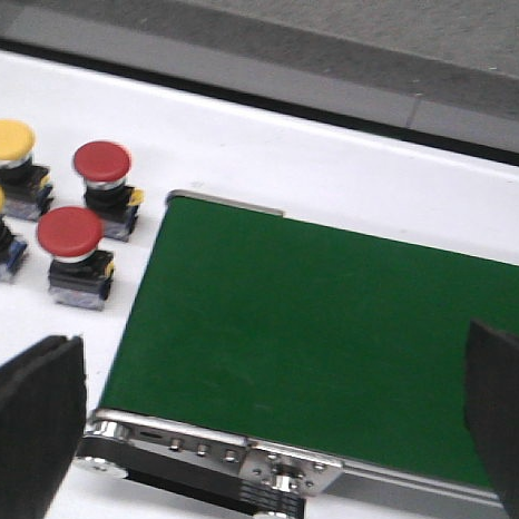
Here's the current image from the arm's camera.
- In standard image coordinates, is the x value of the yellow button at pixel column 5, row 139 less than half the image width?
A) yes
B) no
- A) yes
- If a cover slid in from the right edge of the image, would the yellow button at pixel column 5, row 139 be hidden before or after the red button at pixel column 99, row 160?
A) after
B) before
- A) after
